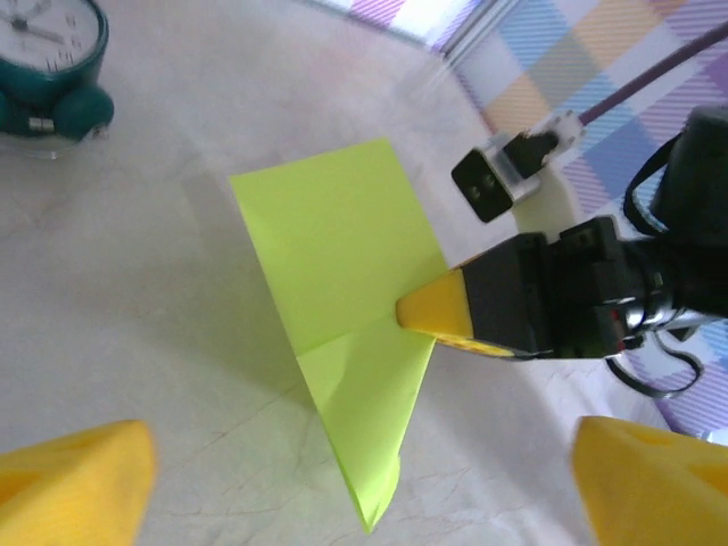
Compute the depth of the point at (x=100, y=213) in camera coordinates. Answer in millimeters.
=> ~263 mm
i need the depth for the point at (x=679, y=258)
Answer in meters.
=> ~0.246 m
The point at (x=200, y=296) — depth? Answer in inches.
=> ~10.9 in
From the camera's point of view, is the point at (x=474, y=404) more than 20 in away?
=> No
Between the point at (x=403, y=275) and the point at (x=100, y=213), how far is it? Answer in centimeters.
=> ~18.2 cm
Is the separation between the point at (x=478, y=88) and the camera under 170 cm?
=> Yes
